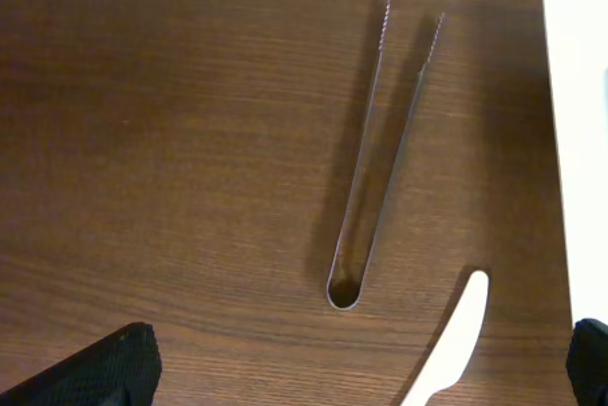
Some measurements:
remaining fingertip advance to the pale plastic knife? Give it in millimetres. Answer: approximately 125mm
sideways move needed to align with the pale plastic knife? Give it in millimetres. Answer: right: 49mm
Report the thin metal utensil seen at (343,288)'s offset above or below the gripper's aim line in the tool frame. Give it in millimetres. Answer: down: 110mm
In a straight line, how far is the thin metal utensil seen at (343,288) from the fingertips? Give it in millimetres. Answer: approximately 192mm
